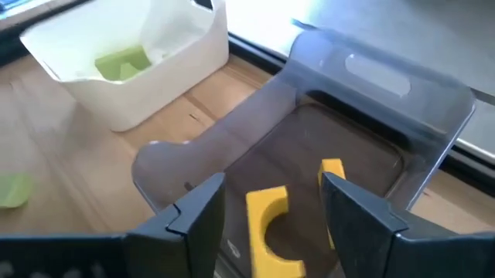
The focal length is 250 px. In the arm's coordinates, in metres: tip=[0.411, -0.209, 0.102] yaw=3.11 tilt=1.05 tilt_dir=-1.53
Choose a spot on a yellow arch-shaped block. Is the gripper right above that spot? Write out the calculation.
Yellow arch-shaped block: at (257, 225)
Going straight down, the gripper lands at: (282, 252)
Gap right in the image ≈ -0.015 m
Gap up in the image ≈ 0.007 m
Image right, in the arm's axes = (cos(yaw), sin(yaw)) = (cos(3.11), sin(3.11)) = (-1.000, 0.032)
Image up, in the arm's axes = (-sin(yaw), cos(yaw)) = (-0.032, -1.000)
Move = gap right × image right + gap up × image up = -0.015 × (-1.000, 0.032) + 0.007 × (-0.032, -1.000) = (0.015, -0.007) m
New position = tip + move = (0.411, -0.209) + (0.015, -0.007) = (0.426, -0.216) m
Distance to move = √(0.015² + (-0.007)²) = 0.017 m
Lined up (within 0.02 m)? 0.017 < 0.02, so yes
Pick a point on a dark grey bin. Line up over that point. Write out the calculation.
Dark grey bin: at (363, 108)
Going straight down, the gripper lands at: (282, 252)
Gap right in the image ≈ 0.087 m
Gap up in the image ≈ 0.122 m
Image right, in the arm's axes = (cos(yaw), sin(yaw)) = (cos(3.11), sin(3.11)) = (-1.000, 0.032)
Image up, in the arm's axes = (-sin(yaw), cos(yaw)) = (-0.032, -1.000)
Move = gap right × image right + gap up × image up = 0.087 × (-1.000, 0.032) + 0.122 × (-0.032, -1.000) = (-0.091, -0.119) m
New position = tip + move = (0.411, -0.209) + (-0.091, -0.119) = (0.320, -0.328) m
Distance to move = √((-0.091)² + (-0.119)²) = 0.150 m
Already lined up (within 0.02 m)? 0.150 ≥ 0.02, so no
